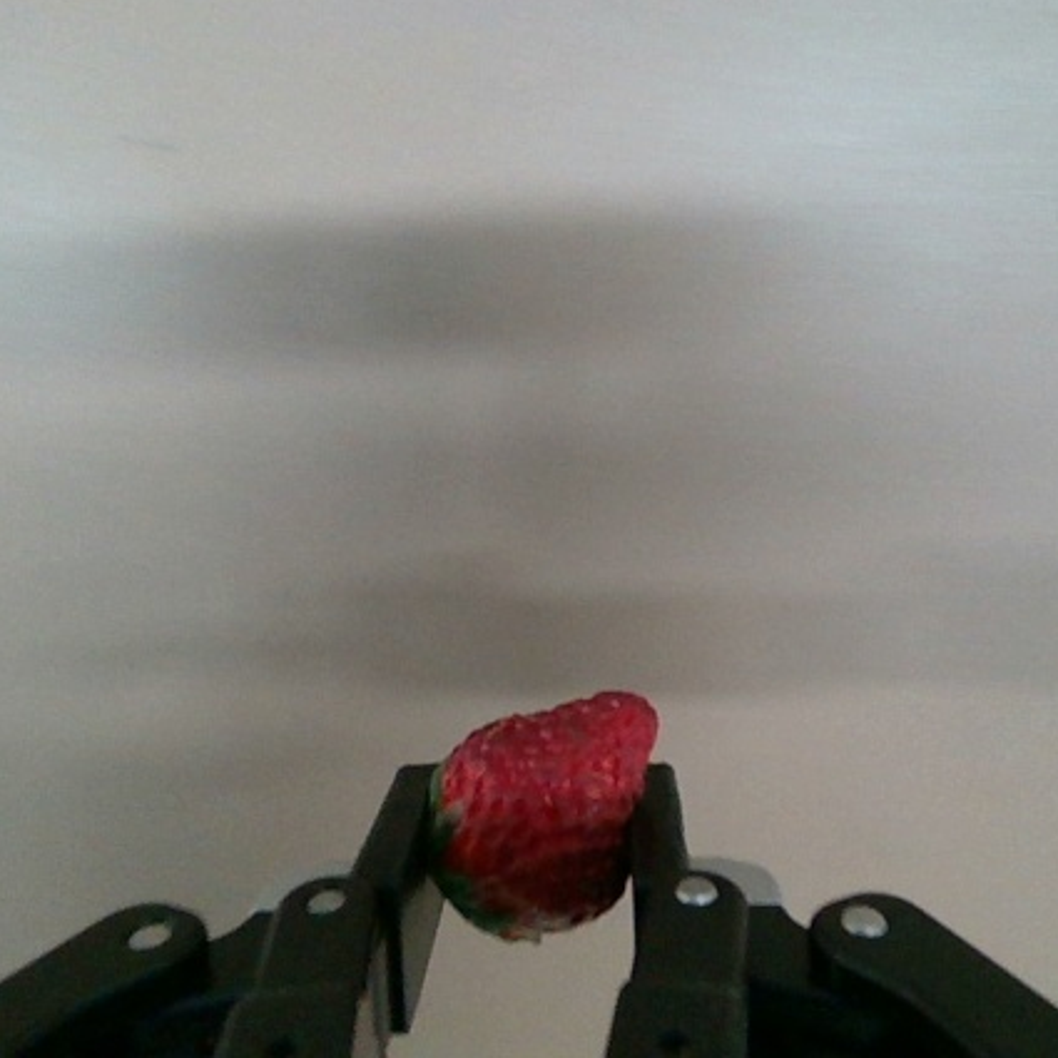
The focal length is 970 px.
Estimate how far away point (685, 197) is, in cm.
21.8
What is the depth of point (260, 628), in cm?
25.8
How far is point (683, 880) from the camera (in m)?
0.12
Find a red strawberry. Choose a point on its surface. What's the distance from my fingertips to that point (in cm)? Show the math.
Where the fingertips would meet: at (535, 815), depth: about 16.4 cm
Red strawberry: at (533, 797), depth: about 13.4 cm
Forward = object depth - fingertip depth = 13.4 - 16.4 = -3.0 cm
Right of the fingertips: about 0.2 cm
Down from the fingertips: about -1.3 cm
Straight-line distance = sqrt(forward^2 + right^2 + down^2) = sqrt((-3.0)^2 + 0.2^2 + (-1.3)^2) = 3.3 cm
